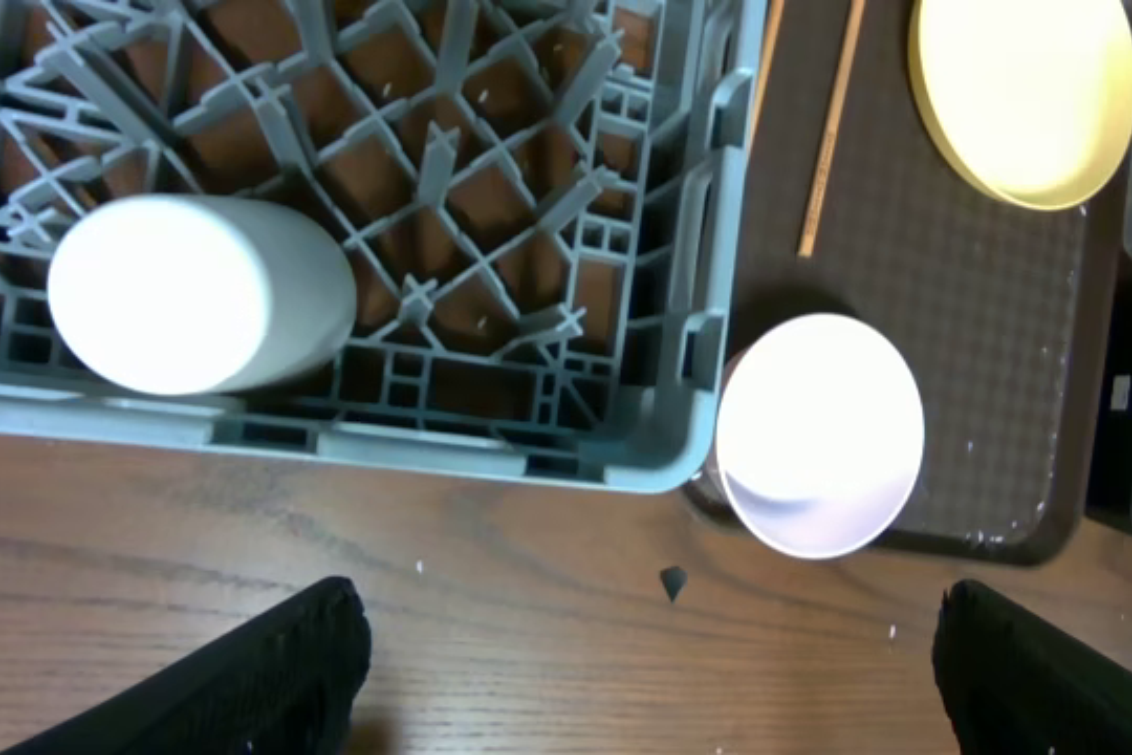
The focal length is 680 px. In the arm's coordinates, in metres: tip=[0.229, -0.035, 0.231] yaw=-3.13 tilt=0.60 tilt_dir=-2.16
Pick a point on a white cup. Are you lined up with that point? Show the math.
White cup: at (202, 286)
Where the gripper would land if lowered vertically: (485, 491)
Error right in the image ≈ -0.081 m
Error up in the image ≈ 0.062 m
Image right, in the arm's axes = (cos(yaw), sin(yaw)) = (cos(-3.13), sin(-3.13)) = (-1.000, -0.012)
Image up, in the arm's axes = (-sin(yaw), cos(yaw)) = (0.012, -1.000)
Move = error right × image right + error up × image up = -0.081 × (-1.000, -0.012) + 0.062 × (0.012, -1.000) = (0.082, -0.061) m
New position = tip + move = (0.229, -0.035) + (0.082, -0.061) = (0.311, -0.096) m
Distance to move = √(0.082² + (-0.061)²) = 0.102 m
Lined up (within 0.02 m)? 0.102 ≥ 0.02, so no
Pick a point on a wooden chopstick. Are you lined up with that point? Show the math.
Wooden chopstick: at (812, 229)
Where the gripper would land if lowered vertically: (485, 491)
Error right in the image ≈ 0.191 m
Error up in the image ≈ 0.127 m
Image right, in the arm's axes = (cos(yaw), sin(yaw)) = (cos(-3.13), sin(-3.13)) = (-1.000, -0.012)
Image up, in the arm's axes = (-sin(yaw), cos(yaw)) = (0.012, -1.000)
Move = error right × image right + error up × image up = 0.191 × (-1.000, -0.012) + 0.127 × (0.012, -1.000) = (-0.189, -0.129) m
New position = tip + move = (0.229, -0.035) + (-0.189, -0.129) = (0.040, -0.164) m
Distance to move = √((-0.189)² + (-0.129)²) = 0.229 m
Lined up (within 0.02 m)? 0.229 ≥ 0.02, so no
